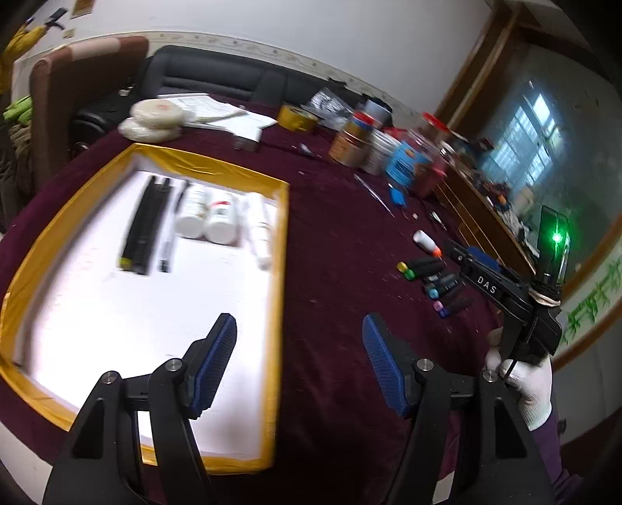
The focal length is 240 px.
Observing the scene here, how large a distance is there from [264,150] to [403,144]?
0.346 meters

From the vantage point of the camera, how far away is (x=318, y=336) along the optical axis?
222 millimetres

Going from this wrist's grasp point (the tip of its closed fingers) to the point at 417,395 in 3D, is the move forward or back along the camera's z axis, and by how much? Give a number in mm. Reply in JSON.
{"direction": "back", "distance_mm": 69}

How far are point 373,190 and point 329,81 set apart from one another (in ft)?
4.319

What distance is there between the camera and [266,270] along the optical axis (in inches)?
9.68

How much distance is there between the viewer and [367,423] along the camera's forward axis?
0.569 ft

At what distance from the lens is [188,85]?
3.540ft

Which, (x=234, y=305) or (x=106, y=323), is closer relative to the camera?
(x=106, y=323)

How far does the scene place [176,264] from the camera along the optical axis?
20.7cm

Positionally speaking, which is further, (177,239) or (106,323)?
(177,239)

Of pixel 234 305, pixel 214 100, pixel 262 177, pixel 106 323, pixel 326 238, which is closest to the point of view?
pixel 106 323

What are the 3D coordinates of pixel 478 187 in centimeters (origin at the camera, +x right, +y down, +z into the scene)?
(100.4, -38.0, 102.7)

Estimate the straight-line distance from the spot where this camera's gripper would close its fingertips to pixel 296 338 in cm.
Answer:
9.1

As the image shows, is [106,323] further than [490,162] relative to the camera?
No

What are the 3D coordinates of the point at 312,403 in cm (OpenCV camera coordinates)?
(1.1, 12.3, 17.3)

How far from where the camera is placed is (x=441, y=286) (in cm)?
35.1

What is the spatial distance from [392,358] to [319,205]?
322 millimetres

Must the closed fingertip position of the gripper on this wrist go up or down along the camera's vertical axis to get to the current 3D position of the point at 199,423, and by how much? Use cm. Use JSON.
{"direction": "down", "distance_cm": 8.5}

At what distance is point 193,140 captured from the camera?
371 mm

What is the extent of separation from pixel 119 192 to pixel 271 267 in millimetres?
216

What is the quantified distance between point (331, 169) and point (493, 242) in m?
0.914

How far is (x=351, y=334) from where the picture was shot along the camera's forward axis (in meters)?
0.237

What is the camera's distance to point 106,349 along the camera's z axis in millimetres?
129

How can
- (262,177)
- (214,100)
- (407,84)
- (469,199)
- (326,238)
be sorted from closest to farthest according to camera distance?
(262,177)
(326,238)
(214,100)
(469,199)
(407,84)

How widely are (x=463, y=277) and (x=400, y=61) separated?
188.2 cm

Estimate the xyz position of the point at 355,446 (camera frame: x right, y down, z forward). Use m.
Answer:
(0.049, 0.165, 0.154)

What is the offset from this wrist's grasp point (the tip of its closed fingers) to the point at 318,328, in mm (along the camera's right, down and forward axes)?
(20, 37, 97)
